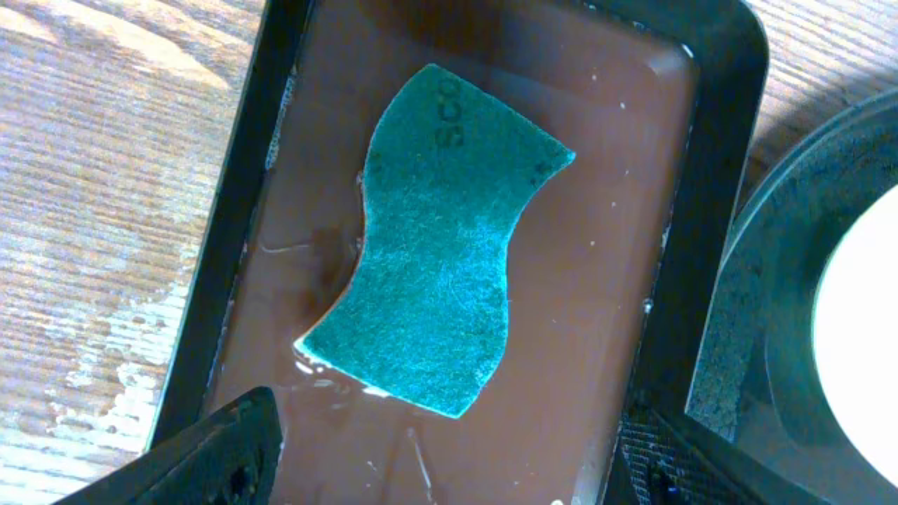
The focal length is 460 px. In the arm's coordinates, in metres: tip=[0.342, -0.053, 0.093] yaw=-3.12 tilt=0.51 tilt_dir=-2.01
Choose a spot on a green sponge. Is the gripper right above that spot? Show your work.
Green sponge: pixel (463, 160)
Spot straight below the gripper: (402, 344)
Gap right in the image: about 0.021 m
Gap up in the image: about 0.068 m
Image right, in the arm's axes = (cos(yaw), sin(yaw)) = (cos(-3.12), sin(-3.12)) = (-1.000, -0.022)
Image up, in the arm's axes = (-sin(yaw), cos(yaw)) = (0.022, -1.000)
Move = gap right * image right + gap up * image up = 0.021 * (-1.000, -0.022) + 0.068 * (0.022, -1.000) = (-0.020, -0.068) m
Target = tip + move = (0.342, -0.053) + (-0.020, -0.068) = (0.322, -0.121) m
Length of the move = sqrt((-0.020)^2 + (-0.068)^2) = 0.071 m
Lined up (within 0.02 m)? 0.071 >= 0.02, so no
